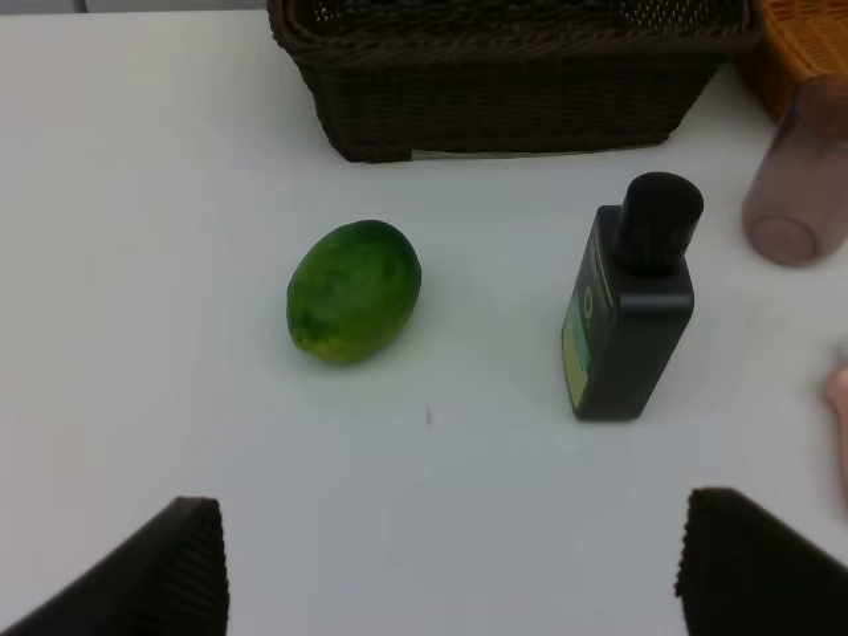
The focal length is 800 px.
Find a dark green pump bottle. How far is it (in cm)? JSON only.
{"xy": [635, 302], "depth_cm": 34.4}
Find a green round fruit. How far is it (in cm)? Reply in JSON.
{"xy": [354, 290], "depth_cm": 39.2}
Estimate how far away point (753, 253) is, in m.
0.510
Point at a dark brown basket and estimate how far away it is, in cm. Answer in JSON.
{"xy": [504, 80], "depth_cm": 47.2}
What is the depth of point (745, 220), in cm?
51.1
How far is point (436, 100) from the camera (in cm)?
48.1
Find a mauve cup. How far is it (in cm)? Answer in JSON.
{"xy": [798, 176], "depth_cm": 45.4}
